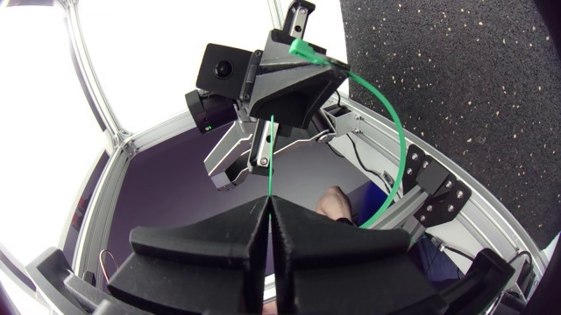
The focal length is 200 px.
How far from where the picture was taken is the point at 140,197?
5.081 ft

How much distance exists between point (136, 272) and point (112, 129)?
2.721 feet

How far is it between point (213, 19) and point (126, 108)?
1.560ft

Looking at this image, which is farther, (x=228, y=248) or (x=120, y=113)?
(x=120, y=113)

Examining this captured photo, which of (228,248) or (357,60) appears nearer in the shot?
(228,248)

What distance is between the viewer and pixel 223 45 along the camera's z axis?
0.16 metres

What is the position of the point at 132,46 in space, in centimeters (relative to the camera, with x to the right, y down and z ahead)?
(-50.4, -36.5, 52.0)

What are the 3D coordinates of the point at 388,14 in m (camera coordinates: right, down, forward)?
(0.207, -0.238, 0.250)

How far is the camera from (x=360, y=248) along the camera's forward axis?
0.121 feet

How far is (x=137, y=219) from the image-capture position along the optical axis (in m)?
1.39

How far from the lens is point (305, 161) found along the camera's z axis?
1.84 m

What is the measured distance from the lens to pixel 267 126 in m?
0.16

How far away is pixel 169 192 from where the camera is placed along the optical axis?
159.6cm

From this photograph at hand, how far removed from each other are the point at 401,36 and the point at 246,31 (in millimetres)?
571

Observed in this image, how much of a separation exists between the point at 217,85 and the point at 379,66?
1.111 feet

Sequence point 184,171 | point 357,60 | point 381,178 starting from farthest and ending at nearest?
1. point 184,171
2. point 381,178
3. point 357,60

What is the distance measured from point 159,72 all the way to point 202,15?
260 mm

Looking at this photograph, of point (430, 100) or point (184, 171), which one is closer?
point (430, 100)

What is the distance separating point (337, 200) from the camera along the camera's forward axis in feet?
2.04

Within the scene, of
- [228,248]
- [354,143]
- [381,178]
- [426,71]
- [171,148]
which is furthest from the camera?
[171,148]

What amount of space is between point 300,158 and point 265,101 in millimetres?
1757

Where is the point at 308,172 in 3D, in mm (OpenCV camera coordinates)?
(324, 223, 1739)

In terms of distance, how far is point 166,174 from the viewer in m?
1.75
